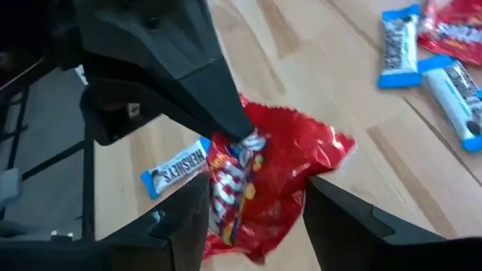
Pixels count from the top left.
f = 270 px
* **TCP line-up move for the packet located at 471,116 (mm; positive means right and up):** 173, 2
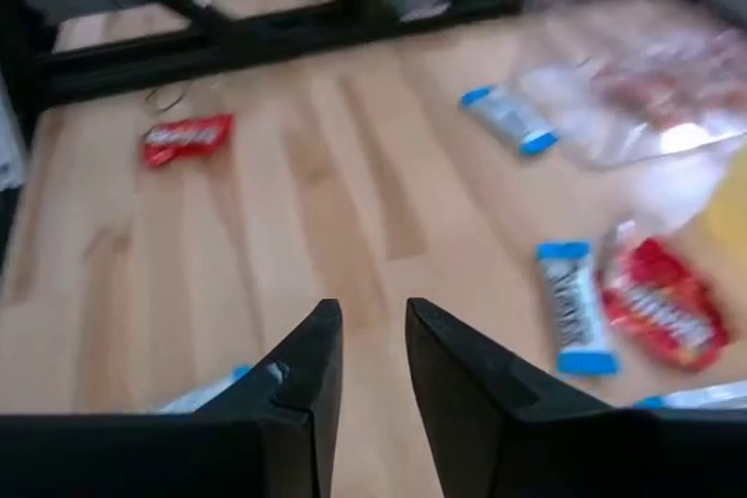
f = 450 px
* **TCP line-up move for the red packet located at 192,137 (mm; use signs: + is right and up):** -144, 4
